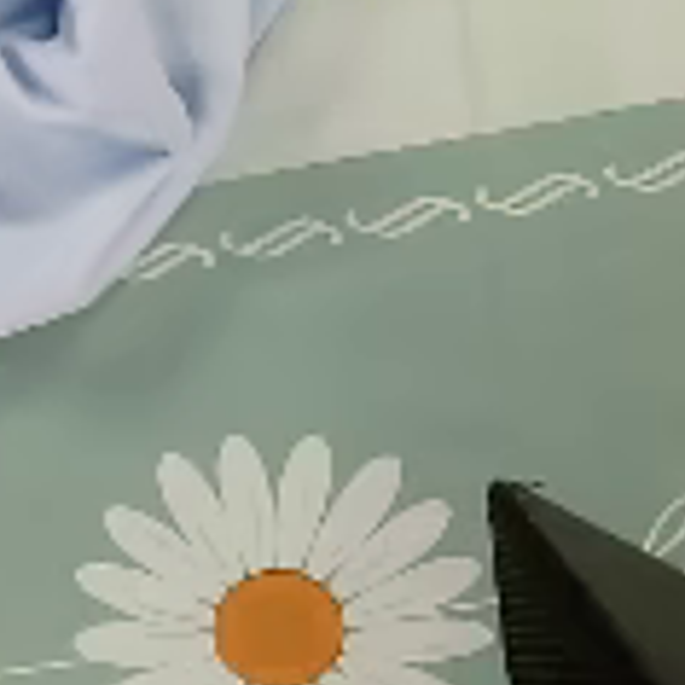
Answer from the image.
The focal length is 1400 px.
From the lens, point (55, 525) is about 39.2cm away.
From the look of it, point (269, 502) is 39.2cm from the camera.
Seen from the camera, point (635, 258) lies at a depth of 37.8cm.
The vector from point (235, 676) to point (513, 246) has a length of 14.7cm.
The segment joining point (55, 525) and point (269, 502) has a length of 6.1cm.
From where the picture was taken, point (513, 246) is about 37.7cm away.
